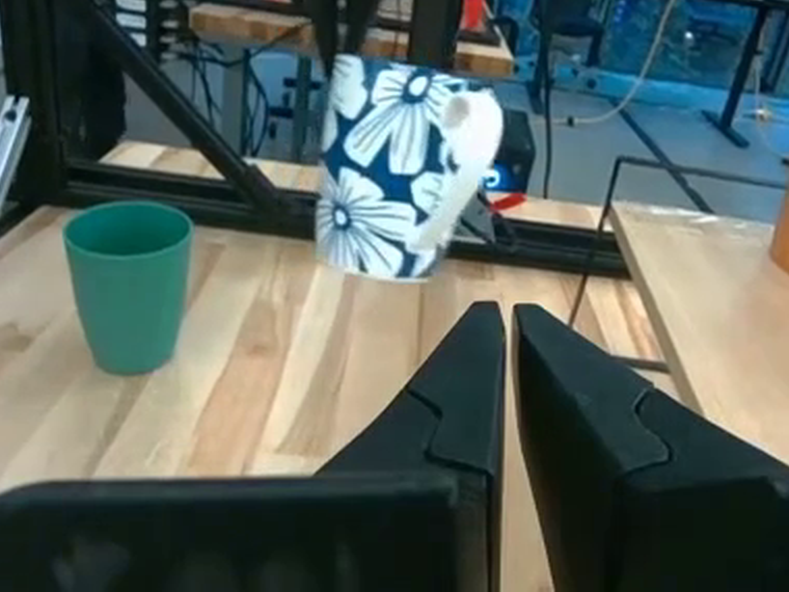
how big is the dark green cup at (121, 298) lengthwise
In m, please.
around 0.118 m

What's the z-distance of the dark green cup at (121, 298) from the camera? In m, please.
Roughly 0.426 m.

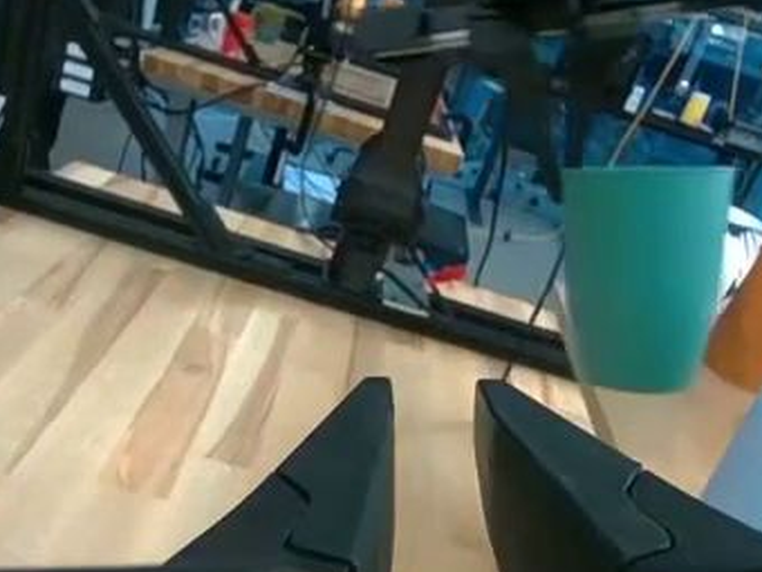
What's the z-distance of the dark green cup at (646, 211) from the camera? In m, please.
Roughly 0.310 m.

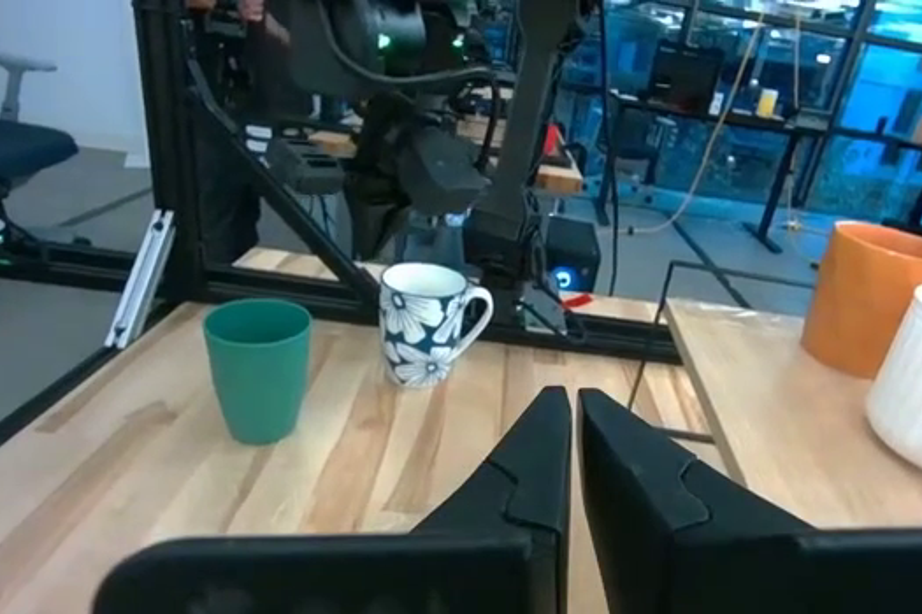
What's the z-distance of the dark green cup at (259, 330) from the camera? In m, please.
Roughly 0.476 m.

